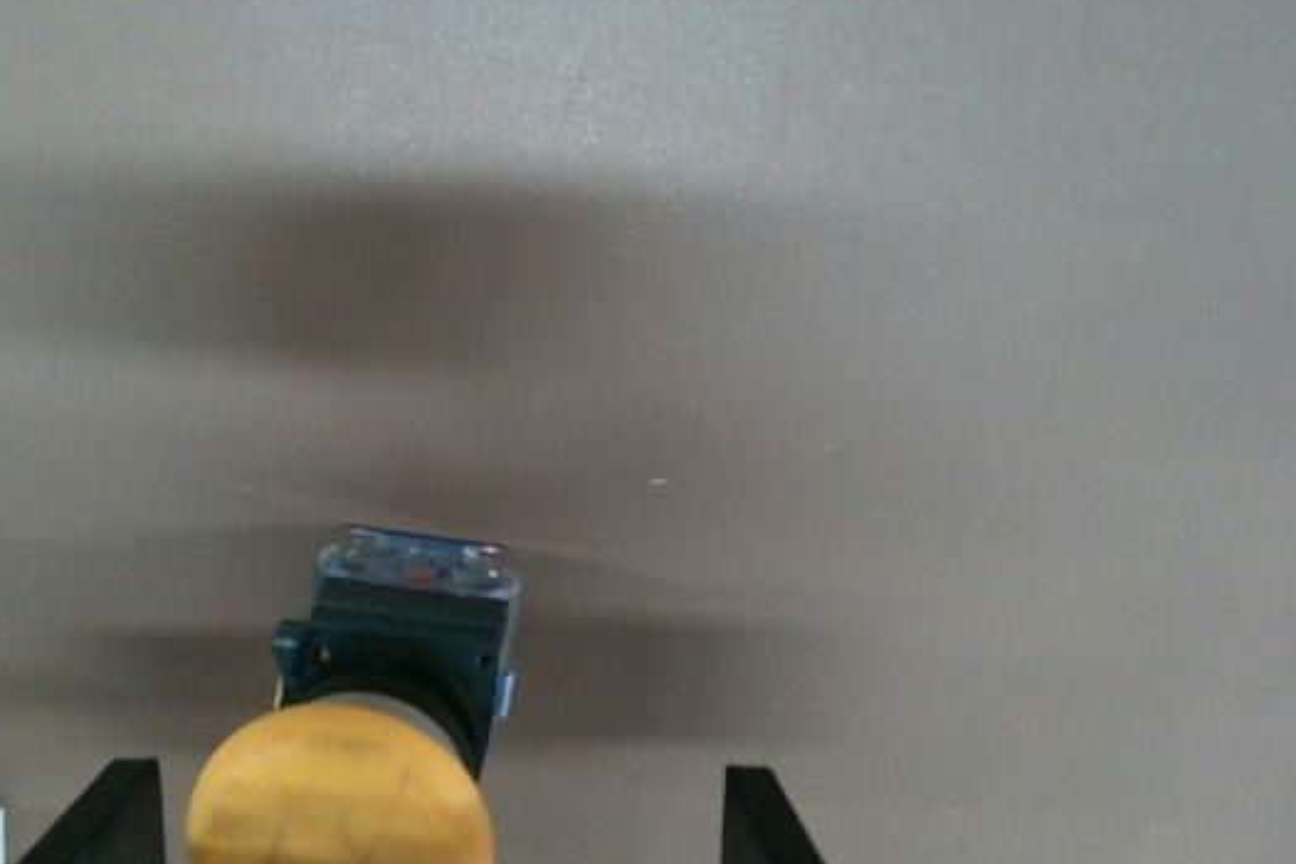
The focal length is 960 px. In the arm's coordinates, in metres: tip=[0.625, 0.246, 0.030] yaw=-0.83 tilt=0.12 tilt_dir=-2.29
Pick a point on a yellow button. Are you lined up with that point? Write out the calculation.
Yellow button: at (341, 833)
Where the gripper would land: (451, 791)
Gap right in the image ≈ -0.011 m
Gap up in the image ≈ 0.025 m, after correcting for the viewing angle (in raw pixels, the point is below the landing spot)
Image right, in the arm's axes = (cos(yaw), sin(yaw)) = (cos(-0.83), sin(-0.83)) = (0.675, -0.738)
Image up, in the arm's axes = (-sin(yaw), cos(yaw)) = (0.738, 0.675)
Move = gap right × image right + gap up × image up = -0.011 × (0.675, -0.738) + 0.025 × (0.738, 0.675) = (0.011, 0.025) m
Goal = tip + move = (0.625, 0.246) + (0.011, 0.025) = (0.636, 0.271) m
Length of the move = √(0.011² + 0.025²) = 0.027 m
Lined up (within 0.02 m)? 0.027 ≥ 0.02, so no
